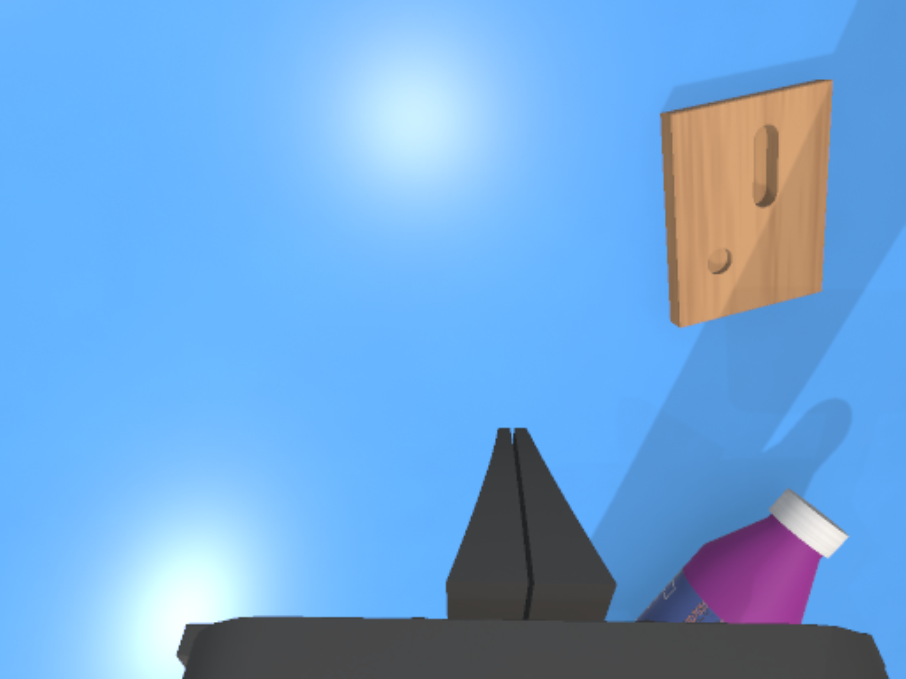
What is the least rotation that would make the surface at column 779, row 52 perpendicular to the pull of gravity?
0°

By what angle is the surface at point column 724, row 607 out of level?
56°

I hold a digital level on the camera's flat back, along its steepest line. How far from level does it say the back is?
24°

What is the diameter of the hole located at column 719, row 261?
1.1 cm

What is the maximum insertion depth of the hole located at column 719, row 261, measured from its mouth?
0.3 cm

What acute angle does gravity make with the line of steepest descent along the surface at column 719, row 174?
90°

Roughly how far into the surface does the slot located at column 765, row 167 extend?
0.7 cm

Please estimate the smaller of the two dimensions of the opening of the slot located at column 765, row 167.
1.0 cm

